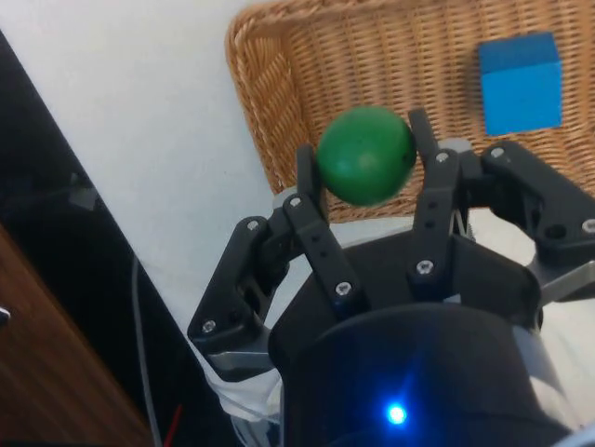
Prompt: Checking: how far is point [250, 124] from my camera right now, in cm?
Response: 44.2

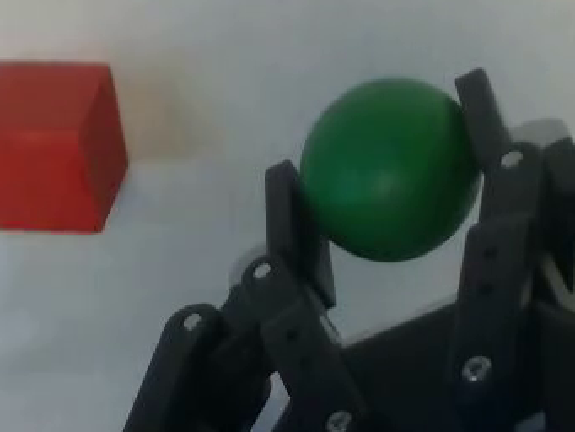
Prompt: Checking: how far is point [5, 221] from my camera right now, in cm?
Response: 40.2

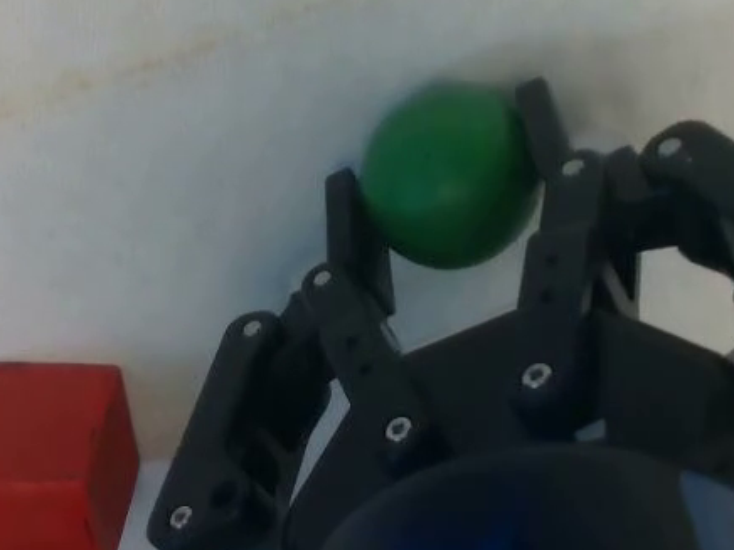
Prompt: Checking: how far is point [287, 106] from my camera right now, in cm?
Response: 26.2

